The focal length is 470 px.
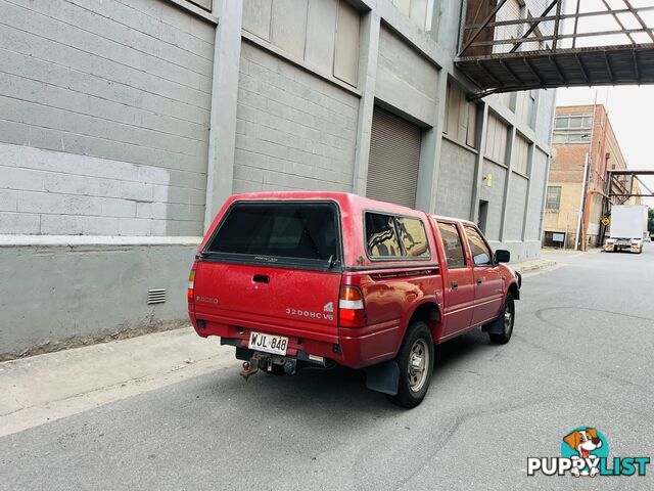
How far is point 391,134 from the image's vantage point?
1266cm

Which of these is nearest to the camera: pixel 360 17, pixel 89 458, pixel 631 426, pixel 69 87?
pixel 89 458

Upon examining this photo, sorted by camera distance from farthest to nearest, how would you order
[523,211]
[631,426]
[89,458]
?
[523,211]
[631,426]
[89,458]

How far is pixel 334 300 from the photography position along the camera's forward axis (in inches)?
140

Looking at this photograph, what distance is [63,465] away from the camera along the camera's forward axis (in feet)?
10.4

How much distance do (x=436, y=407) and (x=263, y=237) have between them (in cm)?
225

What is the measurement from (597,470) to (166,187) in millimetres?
5888

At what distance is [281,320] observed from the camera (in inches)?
150

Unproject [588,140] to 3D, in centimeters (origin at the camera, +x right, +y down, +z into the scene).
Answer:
(2623, -1052, 4747)

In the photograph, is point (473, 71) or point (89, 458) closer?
point (89, 458)

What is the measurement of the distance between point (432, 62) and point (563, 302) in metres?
7.56

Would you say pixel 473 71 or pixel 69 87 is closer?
pixel 69 87

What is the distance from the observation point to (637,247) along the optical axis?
4162 centimetres

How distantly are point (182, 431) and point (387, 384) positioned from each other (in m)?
1.73

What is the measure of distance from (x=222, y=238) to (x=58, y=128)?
270cm

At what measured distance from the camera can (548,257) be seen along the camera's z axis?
29.6 m

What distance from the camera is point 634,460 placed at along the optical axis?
11.5 feet

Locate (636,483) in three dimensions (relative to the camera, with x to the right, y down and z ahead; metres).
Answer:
(2.11, 1.62, 3.22)

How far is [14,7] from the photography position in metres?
4.98

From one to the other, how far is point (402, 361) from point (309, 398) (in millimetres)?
1014

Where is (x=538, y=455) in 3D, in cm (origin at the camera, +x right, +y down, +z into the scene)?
(157, 157, 353)

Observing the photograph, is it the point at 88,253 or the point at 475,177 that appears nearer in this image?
the point at 88,253

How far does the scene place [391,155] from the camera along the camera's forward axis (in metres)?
12.8
